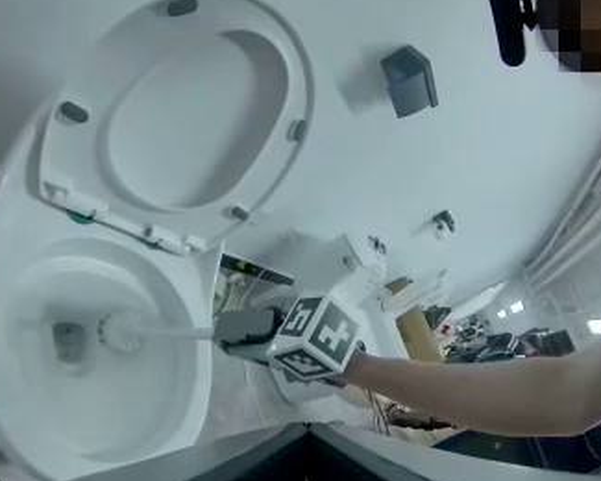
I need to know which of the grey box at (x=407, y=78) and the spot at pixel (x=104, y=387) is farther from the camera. Probably the grey box at (x=407, y=78).
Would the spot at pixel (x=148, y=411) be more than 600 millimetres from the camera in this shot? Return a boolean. false
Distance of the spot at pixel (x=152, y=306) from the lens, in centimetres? Around 51.6 centimetres.
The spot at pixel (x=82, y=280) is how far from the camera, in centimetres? Its depth is about 43.4 centimetres.
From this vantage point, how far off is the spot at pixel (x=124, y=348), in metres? It's roughly 0.478 metres from the lens.
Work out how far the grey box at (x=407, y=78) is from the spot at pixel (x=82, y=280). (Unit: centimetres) Roughly 90.6 centimetres.
